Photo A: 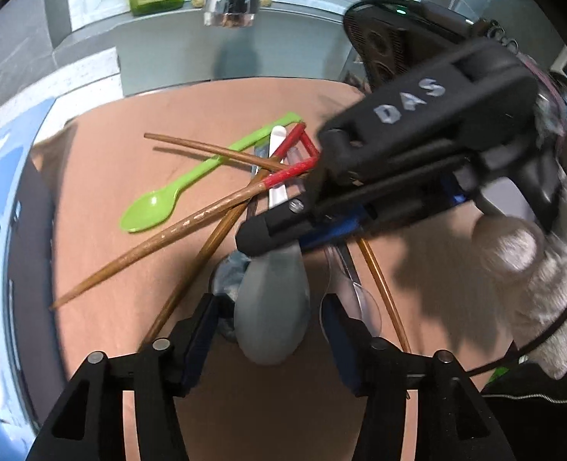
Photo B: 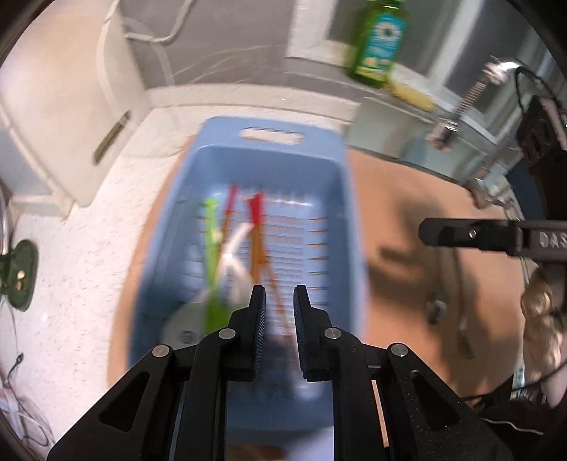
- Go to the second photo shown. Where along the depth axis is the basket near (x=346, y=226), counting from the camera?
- 20.0 centimeters
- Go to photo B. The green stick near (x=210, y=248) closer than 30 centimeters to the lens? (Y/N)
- Y
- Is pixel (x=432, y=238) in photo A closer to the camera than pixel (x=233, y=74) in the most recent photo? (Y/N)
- Y
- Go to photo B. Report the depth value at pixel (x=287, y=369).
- 19.4 centimeters
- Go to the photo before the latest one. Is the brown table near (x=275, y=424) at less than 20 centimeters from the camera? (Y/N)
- Y
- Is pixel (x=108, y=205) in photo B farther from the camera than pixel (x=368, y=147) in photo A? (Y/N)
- Y
